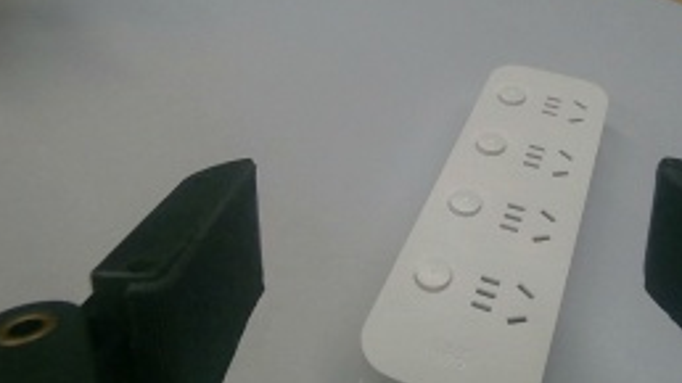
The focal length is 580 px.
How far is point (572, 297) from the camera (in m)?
0.263
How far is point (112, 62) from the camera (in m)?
0.392
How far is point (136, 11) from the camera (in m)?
0.440
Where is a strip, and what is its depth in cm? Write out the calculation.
Pixel: (492, 239)
Edges: (400, 253), (562, 294)
Apparent span = √((562 - 400)² + (294 - 253)²) = 167 px
Physical span ≈ 6.6 cm
Distance from the camera = focal length × physical span / apparent span = 580 × 6.6 / 167 = 22.9 cm
